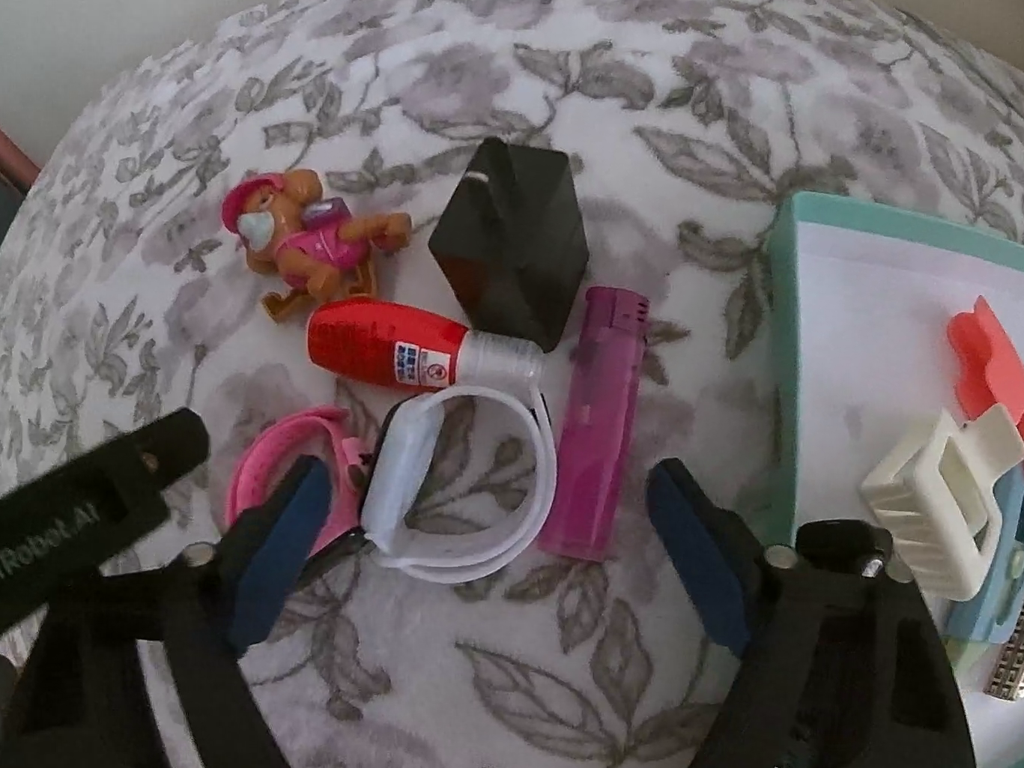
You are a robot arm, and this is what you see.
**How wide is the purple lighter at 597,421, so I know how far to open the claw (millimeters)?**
20 mm

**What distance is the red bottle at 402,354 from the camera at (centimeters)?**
13.3 cm

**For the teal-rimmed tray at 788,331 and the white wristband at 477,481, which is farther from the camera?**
the white wristband

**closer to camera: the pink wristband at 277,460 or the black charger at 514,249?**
the black charger

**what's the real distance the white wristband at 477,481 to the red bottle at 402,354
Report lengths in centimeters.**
4.4 cm

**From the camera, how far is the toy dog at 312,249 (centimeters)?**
15.6 cm

